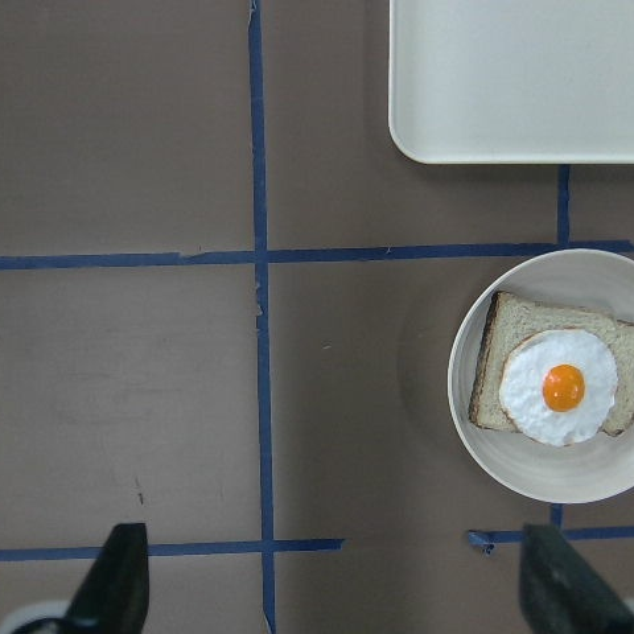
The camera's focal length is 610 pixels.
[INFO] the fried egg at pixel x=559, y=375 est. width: 9.3 cm
